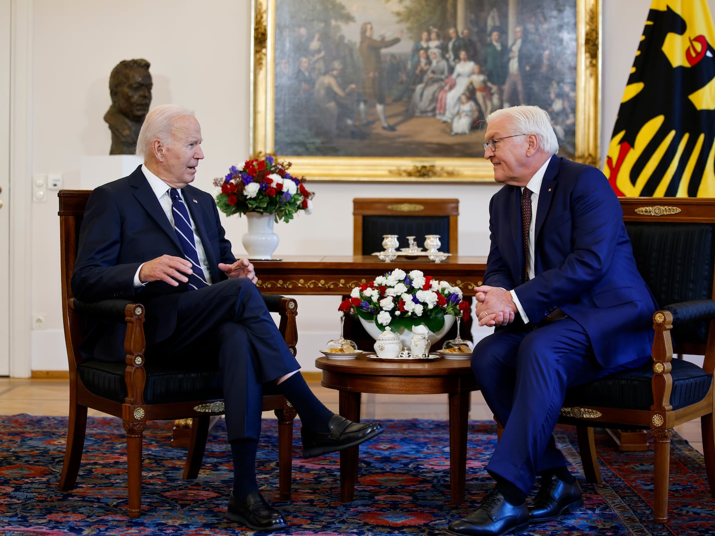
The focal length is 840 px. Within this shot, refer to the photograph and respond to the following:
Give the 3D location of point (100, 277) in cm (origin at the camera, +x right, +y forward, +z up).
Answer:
(-83, 271, -3)

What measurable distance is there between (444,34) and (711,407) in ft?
11.4

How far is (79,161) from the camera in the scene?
18.7ft

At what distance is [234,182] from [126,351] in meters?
1.37

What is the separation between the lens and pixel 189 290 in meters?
2.90

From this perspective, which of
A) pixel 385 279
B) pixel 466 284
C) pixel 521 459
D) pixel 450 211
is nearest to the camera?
pixel 521 459

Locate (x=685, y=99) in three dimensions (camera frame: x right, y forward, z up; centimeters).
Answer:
(196, 500, 101)

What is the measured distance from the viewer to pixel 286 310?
2972mm

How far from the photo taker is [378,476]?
320 cm

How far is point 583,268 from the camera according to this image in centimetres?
268

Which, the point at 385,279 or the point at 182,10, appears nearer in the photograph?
the point at 385,279

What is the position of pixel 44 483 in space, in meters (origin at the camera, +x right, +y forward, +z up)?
(-1.13, 3.03, -0.78)

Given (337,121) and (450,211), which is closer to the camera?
(450,211)

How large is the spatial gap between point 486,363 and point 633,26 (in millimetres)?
3780

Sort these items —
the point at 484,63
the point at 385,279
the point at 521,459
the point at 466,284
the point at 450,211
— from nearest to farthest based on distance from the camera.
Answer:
the point at 521,459 < the point at 385,279 < the point at 466,284 < the point at 450,211 < the point at 484,63

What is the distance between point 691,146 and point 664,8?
2.84 ft

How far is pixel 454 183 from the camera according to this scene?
5653 mm

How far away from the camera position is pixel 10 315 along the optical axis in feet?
18.9

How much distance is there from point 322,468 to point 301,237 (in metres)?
2.63

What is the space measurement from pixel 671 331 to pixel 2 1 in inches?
190

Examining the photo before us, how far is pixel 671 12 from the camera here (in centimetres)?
503

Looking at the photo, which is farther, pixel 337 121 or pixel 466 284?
pixel 337 121

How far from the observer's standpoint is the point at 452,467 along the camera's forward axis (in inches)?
109
